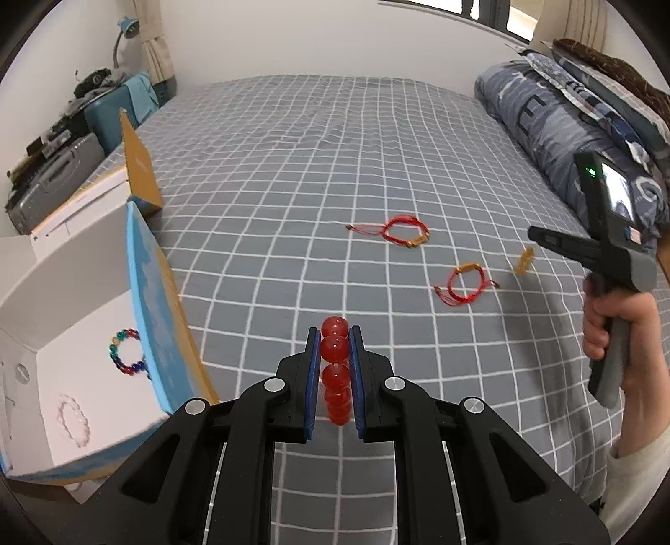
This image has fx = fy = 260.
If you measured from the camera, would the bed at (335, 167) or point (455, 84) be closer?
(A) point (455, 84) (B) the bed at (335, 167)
(B)
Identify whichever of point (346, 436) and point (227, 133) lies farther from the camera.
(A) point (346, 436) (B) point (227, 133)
(B)
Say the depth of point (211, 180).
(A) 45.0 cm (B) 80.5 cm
(A)
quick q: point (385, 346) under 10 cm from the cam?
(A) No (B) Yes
(A)
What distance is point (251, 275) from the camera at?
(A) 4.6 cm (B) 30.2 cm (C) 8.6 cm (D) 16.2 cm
(B)
